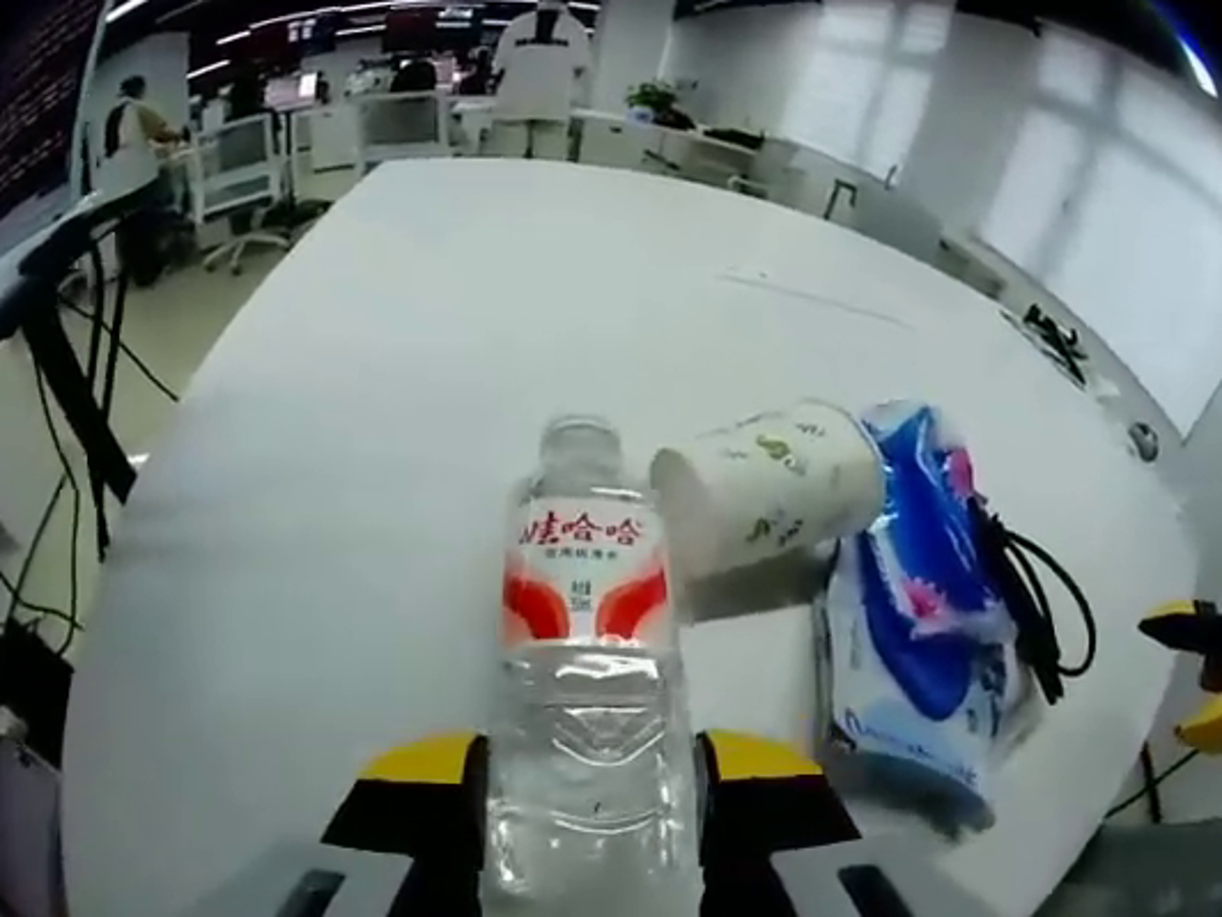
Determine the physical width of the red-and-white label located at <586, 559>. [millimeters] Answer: 45 mm
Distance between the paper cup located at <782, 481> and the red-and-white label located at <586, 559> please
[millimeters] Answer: 82 mm
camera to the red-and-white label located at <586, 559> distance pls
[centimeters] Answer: 13.4 cm
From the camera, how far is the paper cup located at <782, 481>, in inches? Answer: 6.6 in
